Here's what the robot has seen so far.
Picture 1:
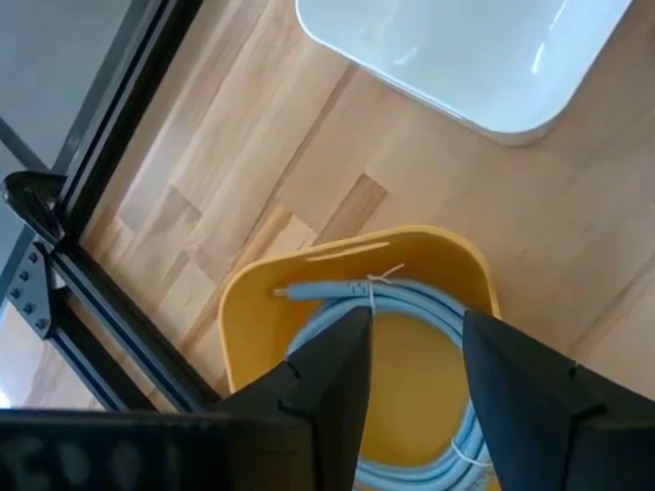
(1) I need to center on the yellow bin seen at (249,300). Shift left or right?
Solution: Left
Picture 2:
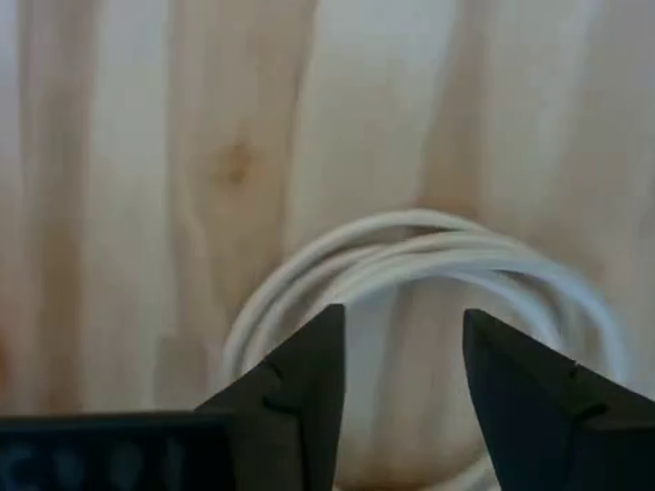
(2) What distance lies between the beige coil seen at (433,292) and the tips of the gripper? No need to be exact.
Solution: 6 cm
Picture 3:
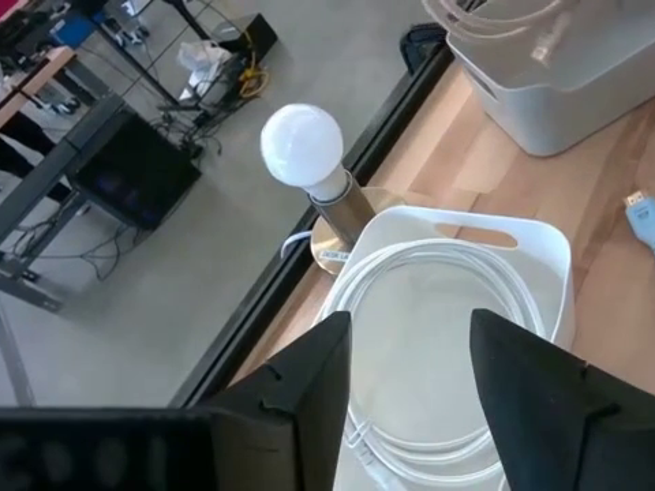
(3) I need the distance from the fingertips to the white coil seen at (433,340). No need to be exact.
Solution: 22 cm
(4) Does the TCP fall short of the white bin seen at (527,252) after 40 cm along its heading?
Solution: Nope
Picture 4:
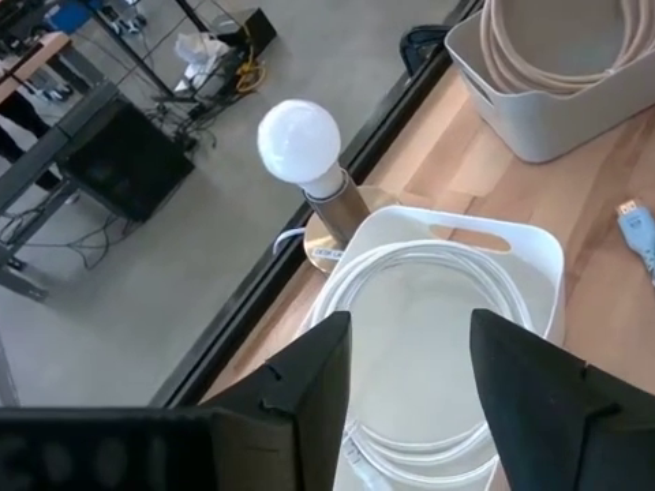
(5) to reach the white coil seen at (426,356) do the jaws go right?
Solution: Yep
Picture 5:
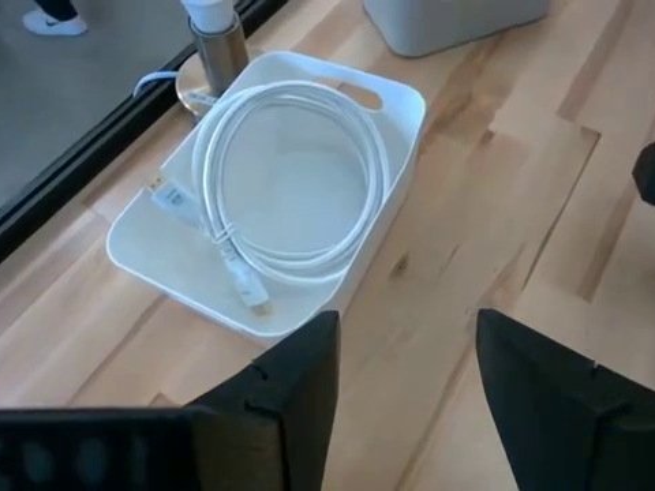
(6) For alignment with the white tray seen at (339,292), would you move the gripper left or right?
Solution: Left
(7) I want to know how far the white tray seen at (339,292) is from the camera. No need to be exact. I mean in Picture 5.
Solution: 27 cm
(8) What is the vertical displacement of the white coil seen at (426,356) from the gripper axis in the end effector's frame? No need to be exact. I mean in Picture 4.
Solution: Down 12 cm
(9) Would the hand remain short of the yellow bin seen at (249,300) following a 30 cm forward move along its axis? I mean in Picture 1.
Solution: Nope
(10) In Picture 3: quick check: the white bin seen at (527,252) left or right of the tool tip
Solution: Right
